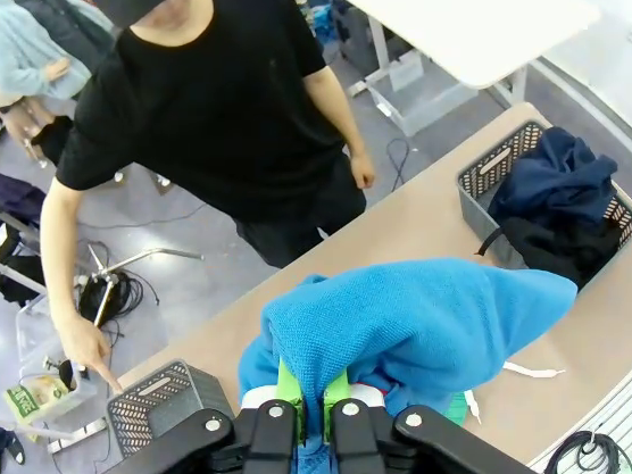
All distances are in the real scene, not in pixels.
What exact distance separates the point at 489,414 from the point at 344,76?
215.7cm

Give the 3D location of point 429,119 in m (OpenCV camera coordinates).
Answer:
(0.576, -0.588, 1.985)

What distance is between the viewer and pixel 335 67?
242.3cm

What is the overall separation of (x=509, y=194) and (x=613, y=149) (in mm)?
1537

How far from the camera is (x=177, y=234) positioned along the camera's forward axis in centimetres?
218.8

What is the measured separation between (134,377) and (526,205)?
0.880 m

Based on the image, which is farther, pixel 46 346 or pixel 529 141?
pixel 46 346

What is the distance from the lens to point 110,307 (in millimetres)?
2080

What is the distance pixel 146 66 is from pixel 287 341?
23.07 inches

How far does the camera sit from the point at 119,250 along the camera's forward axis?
2.290 m

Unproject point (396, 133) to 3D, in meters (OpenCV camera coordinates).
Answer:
(0.411, -0.524, 2.038)

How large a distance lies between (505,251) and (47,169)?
3.661 m

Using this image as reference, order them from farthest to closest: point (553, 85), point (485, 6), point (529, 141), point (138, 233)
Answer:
point (138, 233)
point (553, 85)
point (485, 6)
point (529, 141)

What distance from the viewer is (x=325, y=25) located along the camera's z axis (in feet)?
8.337

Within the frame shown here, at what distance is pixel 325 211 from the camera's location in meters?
1.021

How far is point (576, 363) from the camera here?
60.2 cm

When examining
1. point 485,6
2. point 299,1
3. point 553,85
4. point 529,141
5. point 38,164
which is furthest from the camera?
point 38,164

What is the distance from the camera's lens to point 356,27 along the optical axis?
2.074 metres

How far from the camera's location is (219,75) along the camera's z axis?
0.613m

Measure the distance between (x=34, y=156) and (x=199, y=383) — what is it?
350.5 cm

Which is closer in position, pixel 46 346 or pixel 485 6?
pixel 485 6

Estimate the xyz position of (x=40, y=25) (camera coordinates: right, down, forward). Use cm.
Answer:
(-114.3, -88.8, 128.9)

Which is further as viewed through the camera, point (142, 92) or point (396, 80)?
point (396, 80)
